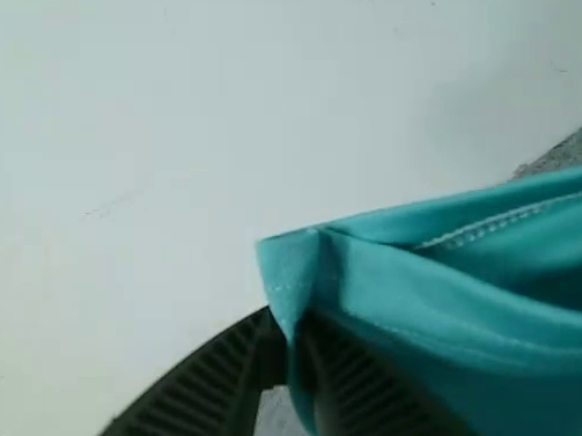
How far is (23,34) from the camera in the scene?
0.967ft

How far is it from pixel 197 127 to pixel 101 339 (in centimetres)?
19.8

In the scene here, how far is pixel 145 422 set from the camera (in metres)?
0.090

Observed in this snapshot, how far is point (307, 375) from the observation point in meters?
0.118

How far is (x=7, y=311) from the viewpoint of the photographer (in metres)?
0.393

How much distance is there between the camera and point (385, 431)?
0.087 metres

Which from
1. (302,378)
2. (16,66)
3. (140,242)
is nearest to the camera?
(302,378)

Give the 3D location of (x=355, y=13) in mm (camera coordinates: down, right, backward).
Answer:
(-117, 37, -299)

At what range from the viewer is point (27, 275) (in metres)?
0.377

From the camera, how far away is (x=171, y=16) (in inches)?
11.61

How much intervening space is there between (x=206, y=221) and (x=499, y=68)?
0.708ft

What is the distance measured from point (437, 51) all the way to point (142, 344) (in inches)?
12.28

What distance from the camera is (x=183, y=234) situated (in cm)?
37.2

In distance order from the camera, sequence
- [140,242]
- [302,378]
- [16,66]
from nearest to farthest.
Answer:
[302,378]
[16,66]
[140,242]

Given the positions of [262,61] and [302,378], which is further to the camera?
[262,61]

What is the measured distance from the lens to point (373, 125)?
33.7 centimetres

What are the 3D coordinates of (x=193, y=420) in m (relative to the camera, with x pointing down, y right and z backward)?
(0.035, -0.017, -0.091)

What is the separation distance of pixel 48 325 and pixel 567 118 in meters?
0.398

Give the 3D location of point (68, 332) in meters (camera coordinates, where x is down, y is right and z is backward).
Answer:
(0.088, -0.170, -0.410)

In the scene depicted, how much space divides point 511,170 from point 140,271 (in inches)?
10.74

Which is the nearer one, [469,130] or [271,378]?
[271,378]

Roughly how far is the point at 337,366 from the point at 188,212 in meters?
0.271

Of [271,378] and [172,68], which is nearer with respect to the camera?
[271,378]
